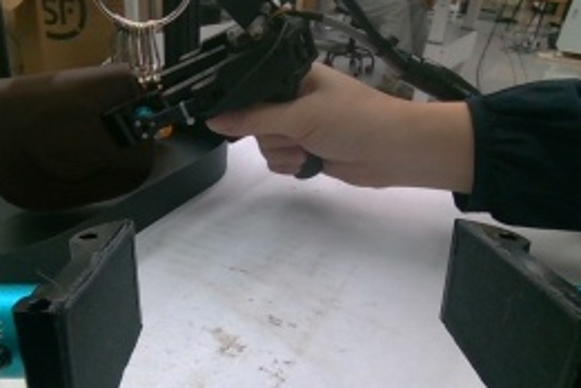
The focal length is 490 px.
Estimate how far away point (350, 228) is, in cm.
35.1
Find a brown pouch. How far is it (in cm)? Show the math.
Position in the image: (56, 166)
Edge pixels: (50, 75), (71, 205)
Span in pixels = √((71 - 50)² + (205 - 75)²) = 132 px
Actual span ≈ 8.2 cm
Distance = focal length · actual span / span in pixels = 490 · 8.2 / 132 = 30.4 cm
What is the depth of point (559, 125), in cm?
29.4
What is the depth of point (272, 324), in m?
0.259
